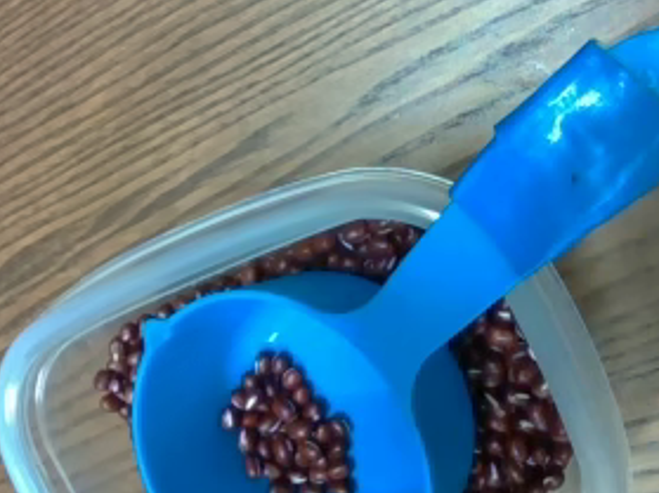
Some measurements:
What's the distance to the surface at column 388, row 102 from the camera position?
Approximately 23.0 centimetres.
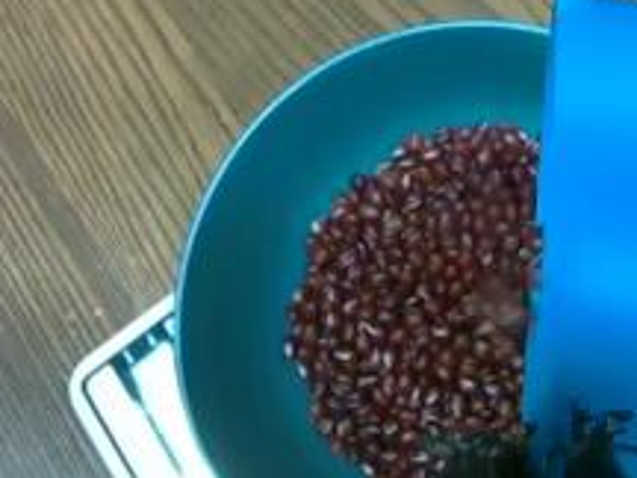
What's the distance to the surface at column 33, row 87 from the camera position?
Approximately 42.6 centimetres.
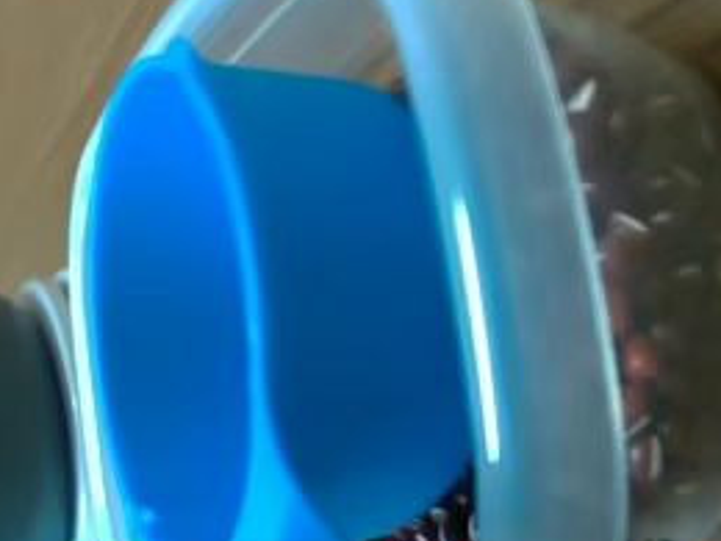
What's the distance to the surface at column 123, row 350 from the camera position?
Approximately 17.0 centimetres.
